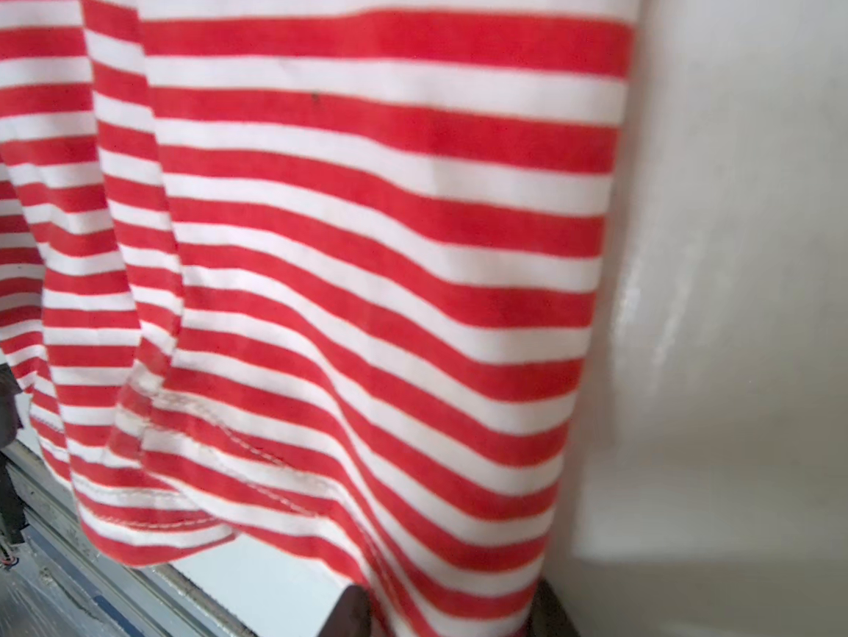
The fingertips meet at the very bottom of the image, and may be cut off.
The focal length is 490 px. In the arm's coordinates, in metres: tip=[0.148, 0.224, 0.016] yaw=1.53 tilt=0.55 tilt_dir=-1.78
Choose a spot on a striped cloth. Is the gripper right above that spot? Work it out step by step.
Striped cloth: at (264, 122)
Going straight down, the gripper lands at: (439, 610)
Error right in the image ≈ -0.027 m
Error up in the image ≈ 0.082 m
Image right, in the arm's axes = (cos(yaw), sin(yaw)) = (cos(1.53), sin(1.53)) = (0.041, 0.999)
Image up, in the arm's axes = (-sin(yaw), cos(yaw)) = (-0.999, 0.041)
Move = error right * image right + error up * image up = -0.027 * (0.041, 0.999) + 0.082 * (-0.999, 0.041) = (-0.083, -0.024) m
New position = tip + move = (0.148, 0.224) + (-0.083, -0.024) = (0.065, 0.200) m
Distance to move = sqrt((-0.083)^2 + (-0.024)^2) = 0.086 m
Lined up (within 0.02 m)? 0.086 >= 0.02, so no
